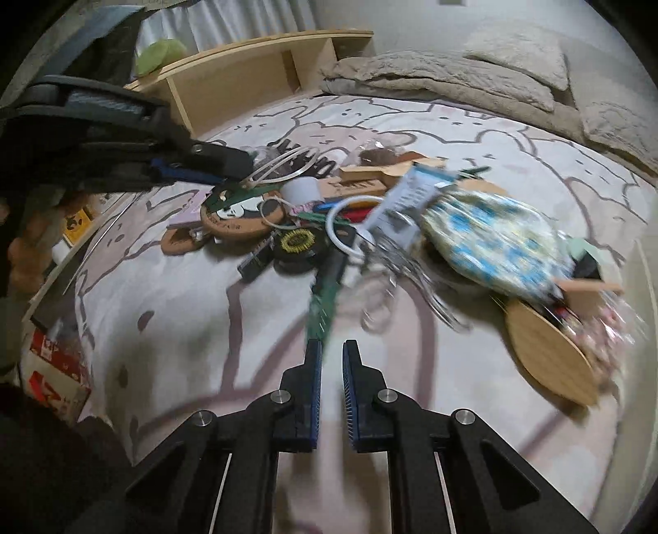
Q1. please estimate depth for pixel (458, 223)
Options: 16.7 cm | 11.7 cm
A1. 16.7 cm

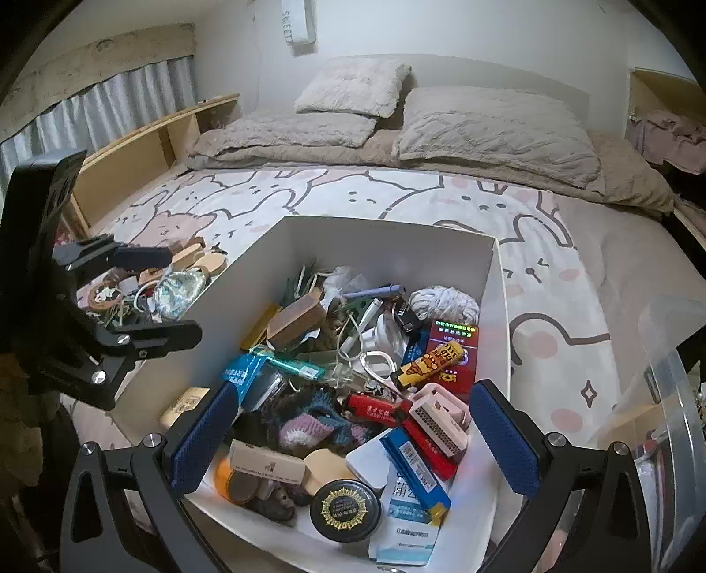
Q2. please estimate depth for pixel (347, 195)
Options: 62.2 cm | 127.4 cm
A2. 62.2 cm

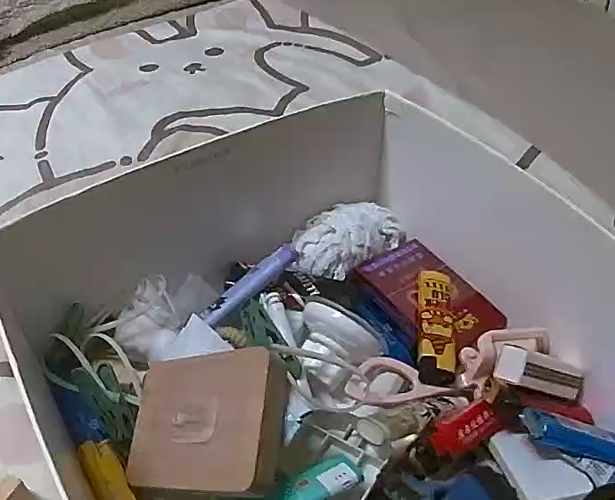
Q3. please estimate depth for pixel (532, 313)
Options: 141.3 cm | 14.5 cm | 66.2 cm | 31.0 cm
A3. 31.0 cm

